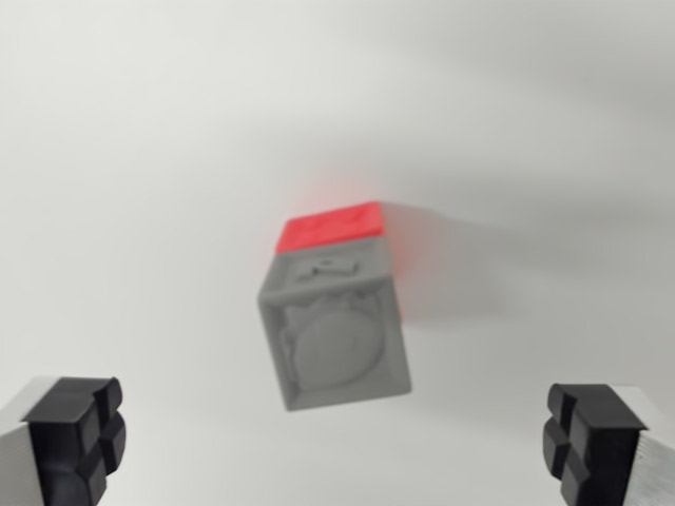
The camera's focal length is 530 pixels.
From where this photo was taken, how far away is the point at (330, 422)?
about 34.8 cm
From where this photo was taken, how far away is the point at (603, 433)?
about 9.0 cm
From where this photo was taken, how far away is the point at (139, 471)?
about 36.2 cm
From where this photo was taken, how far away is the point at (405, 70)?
about 27.8 cm
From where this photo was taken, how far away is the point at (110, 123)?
about 28.9 cm
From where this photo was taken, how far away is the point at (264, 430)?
about 35.0 cm
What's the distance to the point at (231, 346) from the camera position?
about 33.1 cm
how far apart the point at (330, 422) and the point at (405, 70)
about 22.0 cm
